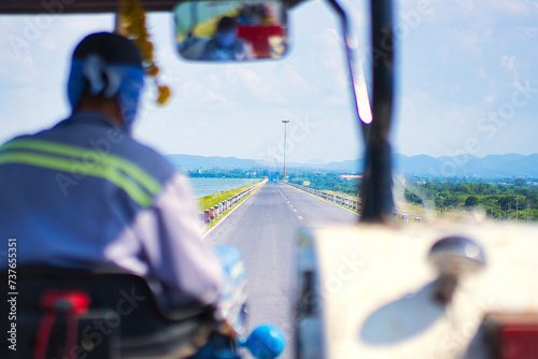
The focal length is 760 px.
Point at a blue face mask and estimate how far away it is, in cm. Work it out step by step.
Location: (114, 86)
Endpoints: (71, 71), (139, 96)
Apparent size = √((139 - 71)² + (96 - 71)²) = 72 px
Real size ≈ 19.0 cm
Distance = focal length · real size / apparent size = 760 · 19.0 / 72 = 200.6 cm
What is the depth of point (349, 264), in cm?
191.9
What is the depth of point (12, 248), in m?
1.966
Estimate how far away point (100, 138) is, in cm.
198.0
